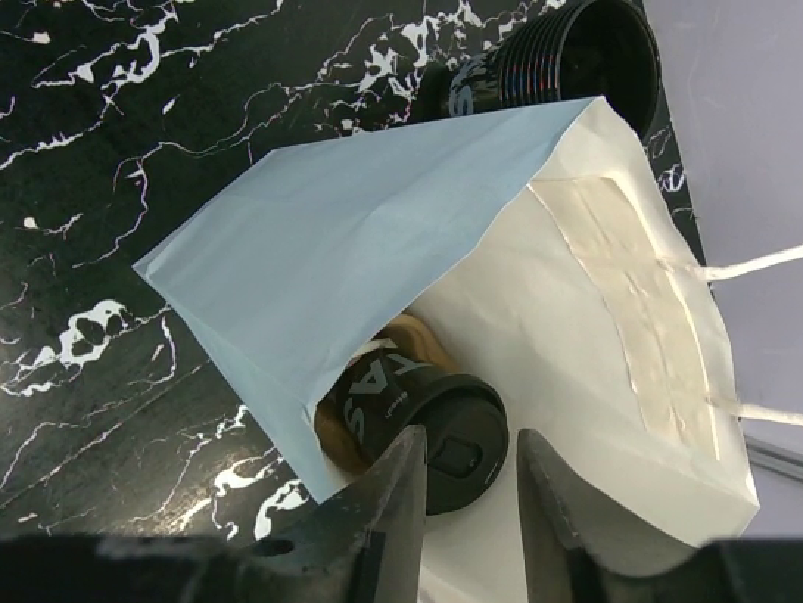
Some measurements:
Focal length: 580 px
- How far away along the pointing direction is the black cup @ x=388, y=391 from the gripper fingertips?
A) 4.9 in B) 17.4 in C) 9.2 in
- A
- In which direction and by how much should the end effector translate sideways to align with the black cup @ x=388, y=391?
A) 2.0 in to the right B) 2.0 in to the left
- B
